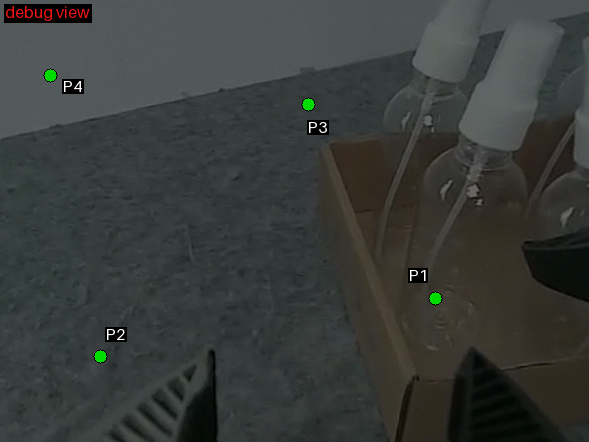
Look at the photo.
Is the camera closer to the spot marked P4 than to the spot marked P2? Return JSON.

{"answer": false}

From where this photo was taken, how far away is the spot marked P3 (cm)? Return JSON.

{"answer_cm": 56.9}

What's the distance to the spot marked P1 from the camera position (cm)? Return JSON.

{"answer_cm": 32.4}

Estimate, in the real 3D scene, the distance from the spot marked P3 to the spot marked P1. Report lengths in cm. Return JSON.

{"answer_cm": 28.9}

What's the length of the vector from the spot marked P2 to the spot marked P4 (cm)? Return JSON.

{"answer_cm": 28.9}

